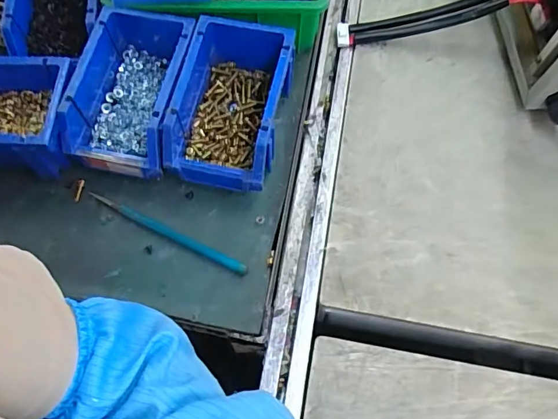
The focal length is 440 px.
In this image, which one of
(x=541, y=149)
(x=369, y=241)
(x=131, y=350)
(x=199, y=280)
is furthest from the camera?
(x=541, y=149)

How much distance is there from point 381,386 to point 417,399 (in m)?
0.033

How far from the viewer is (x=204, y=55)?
0.488 metres

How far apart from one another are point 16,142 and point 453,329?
440 mm

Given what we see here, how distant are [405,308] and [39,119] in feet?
1.352

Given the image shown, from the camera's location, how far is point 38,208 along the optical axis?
0.452 metres

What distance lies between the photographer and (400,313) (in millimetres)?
431

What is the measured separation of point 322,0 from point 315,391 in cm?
38.6

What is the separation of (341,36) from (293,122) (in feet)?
0.480

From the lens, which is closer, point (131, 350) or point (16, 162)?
point (131, 350)

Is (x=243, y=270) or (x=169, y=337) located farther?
(x=243, y=270)

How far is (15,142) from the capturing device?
390 mm

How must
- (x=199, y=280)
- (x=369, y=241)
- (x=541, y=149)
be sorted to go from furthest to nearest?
(x=541, y=149)
(x=369, y=241)
(x=199, y=280)

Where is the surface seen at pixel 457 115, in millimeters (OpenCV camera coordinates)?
(203, -107, 522)

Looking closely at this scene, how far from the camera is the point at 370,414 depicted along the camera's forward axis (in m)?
0.398

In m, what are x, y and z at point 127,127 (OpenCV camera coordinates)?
(-0.159, -0.086, 0.460)

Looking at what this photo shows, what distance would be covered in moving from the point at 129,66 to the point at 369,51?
11.24 inches

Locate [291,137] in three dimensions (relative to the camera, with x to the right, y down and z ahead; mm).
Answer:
(12, -77, 482)

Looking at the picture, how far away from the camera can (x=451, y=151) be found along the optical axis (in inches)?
19.96

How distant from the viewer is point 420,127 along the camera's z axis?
0.518 meters

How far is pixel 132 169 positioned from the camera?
43.4 centimetres

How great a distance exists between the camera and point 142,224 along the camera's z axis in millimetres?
440
